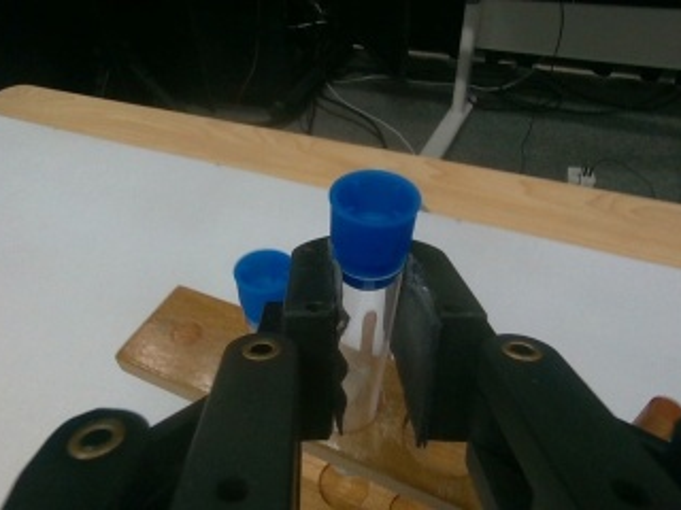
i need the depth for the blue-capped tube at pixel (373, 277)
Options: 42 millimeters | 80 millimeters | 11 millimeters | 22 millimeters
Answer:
80 millimeters
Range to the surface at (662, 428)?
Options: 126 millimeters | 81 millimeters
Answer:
126 millimeters
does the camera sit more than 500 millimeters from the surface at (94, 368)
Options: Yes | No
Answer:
No
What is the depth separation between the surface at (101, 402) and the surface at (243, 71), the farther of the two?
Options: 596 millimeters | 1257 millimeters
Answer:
1257 millimeters
